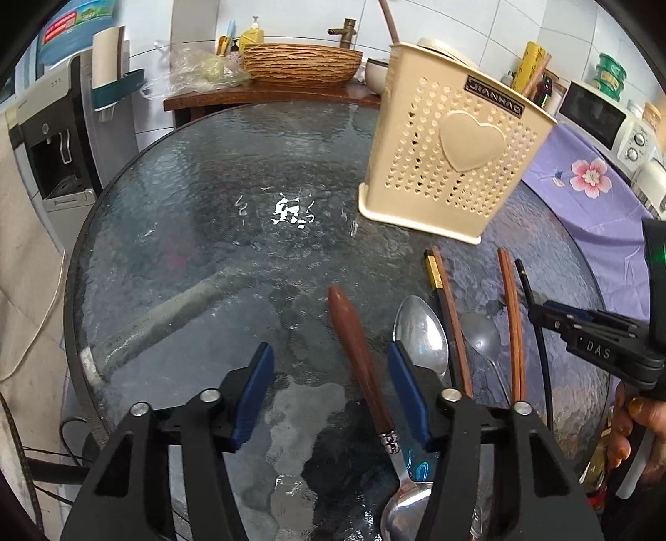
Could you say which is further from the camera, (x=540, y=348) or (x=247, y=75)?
(x=247, y=75)

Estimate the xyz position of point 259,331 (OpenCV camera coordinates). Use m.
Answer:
(-0.044, 0.031, 0.148)

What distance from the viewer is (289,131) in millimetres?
344

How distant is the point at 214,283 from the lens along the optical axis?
6.41 inches

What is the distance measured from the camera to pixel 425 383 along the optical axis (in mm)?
83

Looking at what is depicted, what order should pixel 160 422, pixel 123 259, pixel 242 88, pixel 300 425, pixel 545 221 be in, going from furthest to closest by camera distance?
pixel 242 88, pixel 545 221, pixel 123 259, pixel 300 425, pixel 160 422

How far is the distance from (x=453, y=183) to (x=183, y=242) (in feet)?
0.748

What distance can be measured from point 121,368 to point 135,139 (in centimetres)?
91.6

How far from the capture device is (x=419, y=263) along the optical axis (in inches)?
8.10

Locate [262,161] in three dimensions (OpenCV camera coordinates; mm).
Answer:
(-84, -142, 273)

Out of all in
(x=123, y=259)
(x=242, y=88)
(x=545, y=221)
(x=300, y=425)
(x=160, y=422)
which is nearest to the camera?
(x=160, y=422)

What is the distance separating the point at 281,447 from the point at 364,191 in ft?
0.754

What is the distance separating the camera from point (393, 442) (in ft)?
0.367

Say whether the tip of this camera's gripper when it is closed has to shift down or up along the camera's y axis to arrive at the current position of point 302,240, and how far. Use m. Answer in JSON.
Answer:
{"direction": "up", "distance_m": 0.066}

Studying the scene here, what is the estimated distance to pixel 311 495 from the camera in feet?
0.310

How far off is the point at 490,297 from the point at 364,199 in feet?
0.492

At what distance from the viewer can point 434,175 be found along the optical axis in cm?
18.6

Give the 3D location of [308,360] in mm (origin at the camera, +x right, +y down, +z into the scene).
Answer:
(-14, 46, 142)

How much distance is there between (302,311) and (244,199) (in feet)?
0.429

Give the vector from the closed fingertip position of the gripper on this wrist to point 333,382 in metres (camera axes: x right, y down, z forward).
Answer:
(0.001, 0.023, 0.006)

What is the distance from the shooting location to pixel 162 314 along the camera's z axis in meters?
0.141

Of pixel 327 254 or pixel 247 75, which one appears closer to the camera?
pixel 327 254

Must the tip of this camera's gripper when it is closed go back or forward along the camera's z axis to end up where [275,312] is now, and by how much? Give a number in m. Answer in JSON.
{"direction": "forward", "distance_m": 0.027}

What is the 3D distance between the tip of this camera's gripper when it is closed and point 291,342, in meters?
0.029

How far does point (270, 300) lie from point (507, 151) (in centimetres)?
21.5

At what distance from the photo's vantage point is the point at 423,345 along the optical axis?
138 millimetres
